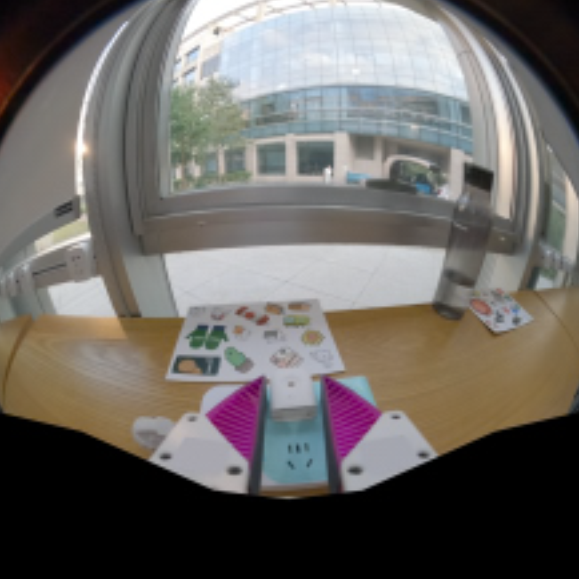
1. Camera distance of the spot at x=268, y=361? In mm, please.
Around 251 mm.
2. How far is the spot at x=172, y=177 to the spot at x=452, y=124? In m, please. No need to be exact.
My estimate is 0.58 m.
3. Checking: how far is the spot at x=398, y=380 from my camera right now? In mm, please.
219 mm from the camera.
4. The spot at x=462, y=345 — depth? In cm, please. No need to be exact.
Its depth is about 25 cm.
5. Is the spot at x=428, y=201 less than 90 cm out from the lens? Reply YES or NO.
YES
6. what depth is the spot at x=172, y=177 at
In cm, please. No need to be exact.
34 cm or so.
